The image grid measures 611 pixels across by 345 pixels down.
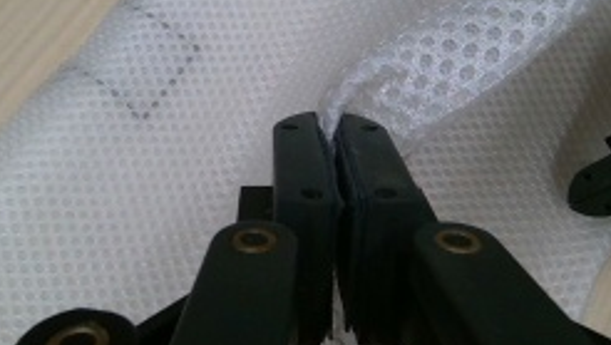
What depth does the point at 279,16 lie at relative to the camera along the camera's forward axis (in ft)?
0.657

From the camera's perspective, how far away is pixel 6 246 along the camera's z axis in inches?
6.81

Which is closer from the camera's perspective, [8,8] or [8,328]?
[8,328]

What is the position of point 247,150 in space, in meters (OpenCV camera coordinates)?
(-0.020, -0.008, 0.185)

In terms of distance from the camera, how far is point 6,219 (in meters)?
0.175

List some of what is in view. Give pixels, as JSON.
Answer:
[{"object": "mesh bag", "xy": [458, 48]}]

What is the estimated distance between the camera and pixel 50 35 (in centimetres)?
20.0

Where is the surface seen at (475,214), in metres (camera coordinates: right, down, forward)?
(0.056, 0.014, 0.181)

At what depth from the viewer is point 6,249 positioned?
17.3 cm

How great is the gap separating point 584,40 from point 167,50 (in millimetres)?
153

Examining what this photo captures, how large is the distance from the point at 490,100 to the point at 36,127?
16.0 centimetres

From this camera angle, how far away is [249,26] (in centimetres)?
19.8

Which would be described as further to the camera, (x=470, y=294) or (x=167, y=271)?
(x=167, y=271)

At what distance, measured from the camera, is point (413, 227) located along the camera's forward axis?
8.0 centimetres

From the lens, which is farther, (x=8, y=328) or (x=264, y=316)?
(x=8, y=328)

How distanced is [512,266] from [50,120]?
0.168m

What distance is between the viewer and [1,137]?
0.186 m
